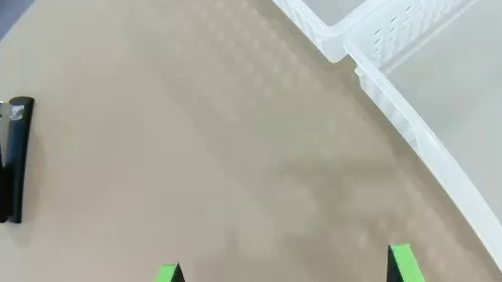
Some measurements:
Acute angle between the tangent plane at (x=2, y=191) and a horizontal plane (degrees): 88
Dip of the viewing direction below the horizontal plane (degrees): 74
